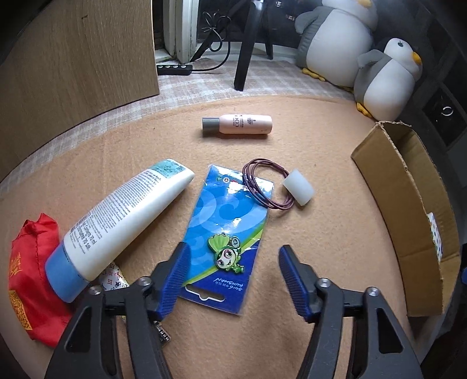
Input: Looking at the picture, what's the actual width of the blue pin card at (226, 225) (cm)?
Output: 5.4
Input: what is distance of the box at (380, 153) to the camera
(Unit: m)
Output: 0.150
